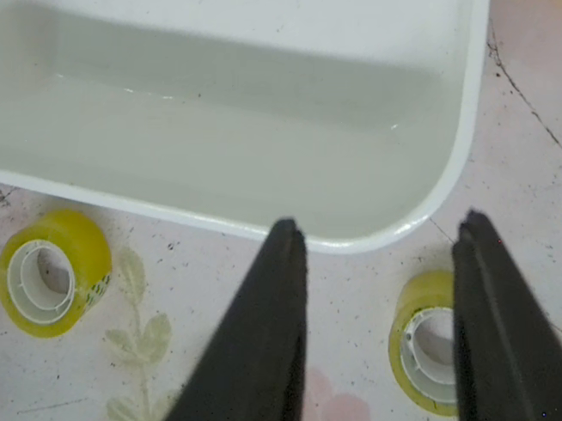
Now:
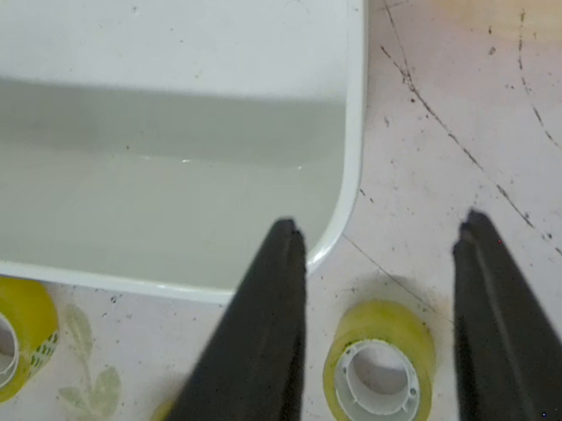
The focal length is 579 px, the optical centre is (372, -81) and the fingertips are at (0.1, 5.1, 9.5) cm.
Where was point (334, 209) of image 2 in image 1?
[440, 176]
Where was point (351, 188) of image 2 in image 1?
[460, 157]
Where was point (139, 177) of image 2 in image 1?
[211, 126]
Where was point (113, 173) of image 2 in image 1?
[189, 120]
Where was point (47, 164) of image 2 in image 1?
[116, 104]
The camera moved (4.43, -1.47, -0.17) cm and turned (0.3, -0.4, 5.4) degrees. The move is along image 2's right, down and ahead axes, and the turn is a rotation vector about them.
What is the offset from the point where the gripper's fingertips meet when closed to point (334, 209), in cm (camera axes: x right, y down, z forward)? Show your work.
Match in image 1: (440, 176)
Lens distortion: small
Without the rotation = (440, 176) rotated by (-0.3, 0.4, -5.4) degrees = (468, 172)
Shift in x = 468 − 334 = 134 px
Pixels from centre = 468 − 372 = 96 px
Depth = (focal length × move right − pixels from centre × move ahead) ÷ shift = (579 × 4.43 − 96 × (-0.17)) ÷ 134 = (2564.97 − (-16.32)) ÷ 134 = 2581.29 ÷ 134 = 19.3 cm
Right of the camera ≈ -1.3 cm
Down from the camera ≈ 9.0 cm
From the fingertips = (right, down, depth) − fingertips = (-1.3, 9.0, 19.3) − (0.1, 5.1, 9.5) = (-1.4, 3.9, 9.8) cm
Between the fingers? no
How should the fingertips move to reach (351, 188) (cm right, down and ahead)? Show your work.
Match in image 1: (460, 157)
Lens distortion: small
Without the rotation = (460, 157) rotated by (-0.3, 0.4, -5.4) degrees = (487, 151)
Shift in x = 487 − 351 = 136 px
Pixels from centre = 487 − 372 = 115 px
Depth = (focal length × move right − pixels from centre × move ahead) ÷ shift = (579 × 4.43 − 115 × (-0.17)) ÷ 136 = (2564.97 − (-19.55)) ÷ 136 = 2584.52 ÷ 136 = 19.0 cm
Right of the camera ≈ -0.7 cm
Down from the camera ≈ 8.3 cm
From the fingertips = (right, down, depth) − fingertips = (-0.7, 8.3, 19.0) − (0.1, 5.1, 9.5) = (-0.8, 3.2, 9.5) cm
Between the fingers? no
